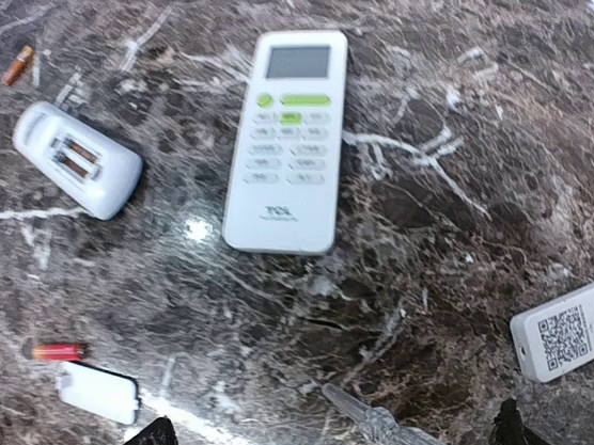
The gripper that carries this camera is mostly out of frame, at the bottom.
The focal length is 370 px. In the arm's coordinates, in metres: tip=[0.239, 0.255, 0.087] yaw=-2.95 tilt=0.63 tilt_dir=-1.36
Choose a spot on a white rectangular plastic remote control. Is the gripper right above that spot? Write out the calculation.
White rectangular plastic remote control: at (575, 328)
Going straight down, the gripper lands at: (335, 390)
Error right in the image ≈ 0.119 m
Error up in the image ≈ 0.027 m
Image right, in the arm's axes = (cos(yaw), sin(yaw)) = (cos(-2.95), sin(-2.95)) = (-0.982, -0.190)
Image up, in the arm's axes = (-sin(yaw), cos(yaw)) = (0.190, -0.982)
Move = error right * image right + error up * image up = 0.119 * (-0.982, -0.190) + 0.027 * (0.190, -0.982) = (-0.112, -0.049) m
Target = tip + move = (0.239, 0.255) + (-0.112, -0.049) = (0.127, 0.206) m
Distance to move = sqrt((-0.112)^2 + (-0.049)^2) = 0.122 m
Lined up (within 0.02 m)? 0.122 >= 0.02, so no
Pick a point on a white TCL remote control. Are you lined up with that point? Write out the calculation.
White TCL remote control: at (281, 203)
Going straight down, the gripper lands at: (335, 390)
Error right in the image ≈ -0.026 m
Error up in the image ≈ 0.093 m
Image right, in the arm's axes = (cos(yaw), sin(yaw)) = (cos(-2.95), sin(-2.95)) = (-0.982, -0.190)
Image up, in the arm's axes = (-sin(yaw), cos(yaw)) = (0.190, -0.982)
Move = error right * image right + error up * image up = -0.026 * (-0.982, -0.190) + 0.093 * (0.190, -0.982) = (0.043, -0.086) m
Target = tip + move = (0.239, 0.255) + (0.043, -0.086) = (0.282, 0.169) m
Distance to move = sqrt(0.043^2 + (-0.086)^2) = 0.096 m
Lined up (within 0.02 m)? 0.096 >= 0.02, so no
